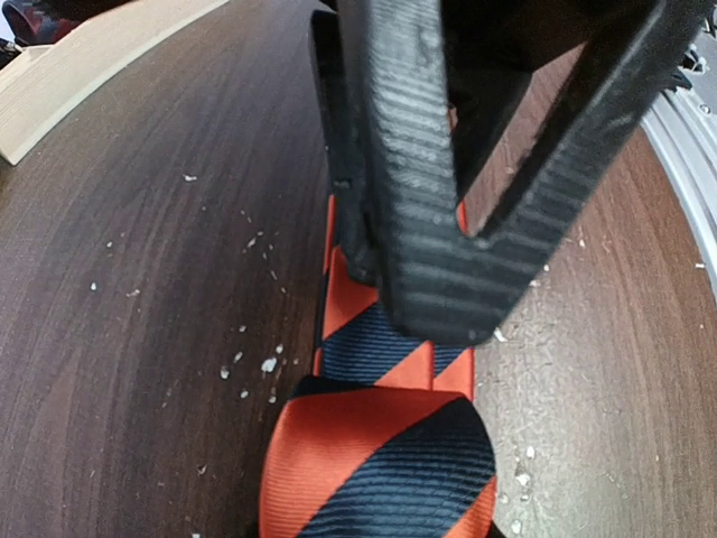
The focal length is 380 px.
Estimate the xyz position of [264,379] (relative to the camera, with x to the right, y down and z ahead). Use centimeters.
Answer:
(-3.3, 3.1, 11.4)

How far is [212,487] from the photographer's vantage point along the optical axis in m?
0.097

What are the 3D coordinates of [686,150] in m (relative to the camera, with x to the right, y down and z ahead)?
(0.201, -0.082, 0.170)

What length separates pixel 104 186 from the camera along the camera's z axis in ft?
0.537

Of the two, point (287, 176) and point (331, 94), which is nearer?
point (331, 94)

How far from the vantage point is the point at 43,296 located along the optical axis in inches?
5.19

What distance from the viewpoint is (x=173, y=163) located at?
16.8cm

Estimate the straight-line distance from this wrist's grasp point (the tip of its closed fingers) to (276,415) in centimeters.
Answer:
3.5

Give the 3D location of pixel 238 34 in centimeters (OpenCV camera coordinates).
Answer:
(-10.3, -19.6, 24.5)

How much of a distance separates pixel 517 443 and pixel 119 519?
13.2 centimetres

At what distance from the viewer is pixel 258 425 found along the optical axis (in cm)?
10.7

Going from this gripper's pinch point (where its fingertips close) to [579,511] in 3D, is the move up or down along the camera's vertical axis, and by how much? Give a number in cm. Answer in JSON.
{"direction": "down", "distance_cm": 1.8}

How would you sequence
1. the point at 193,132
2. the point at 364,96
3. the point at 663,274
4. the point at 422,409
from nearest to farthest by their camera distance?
the point at 364,96
the point at 422,409
the point at 663,274
the point at 193,132

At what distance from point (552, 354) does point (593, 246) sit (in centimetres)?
5.4

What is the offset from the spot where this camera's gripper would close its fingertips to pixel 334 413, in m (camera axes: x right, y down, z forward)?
(-0.008, -0.027, -0.021)

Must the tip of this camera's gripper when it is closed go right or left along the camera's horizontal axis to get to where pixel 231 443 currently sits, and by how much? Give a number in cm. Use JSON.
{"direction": "left", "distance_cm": 4.3}

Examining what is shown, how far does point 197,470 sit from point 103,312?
77 millimetres

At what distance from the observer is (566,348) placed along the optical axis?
11.6 centimetres

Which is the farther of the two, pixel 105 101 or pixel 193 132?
pixel 105 101

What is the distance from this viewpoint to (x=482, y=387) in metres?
0.111

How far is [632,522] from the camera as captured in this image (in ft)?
0.275

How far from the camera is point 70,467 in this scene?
96 millimetres

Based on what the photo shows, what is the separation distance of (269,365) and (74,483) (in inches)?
3.53

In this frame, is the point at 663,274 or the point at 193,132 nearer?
the point at 663,274

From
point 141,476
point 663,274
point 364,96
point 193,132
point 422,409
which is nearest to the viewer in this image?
point 364,96
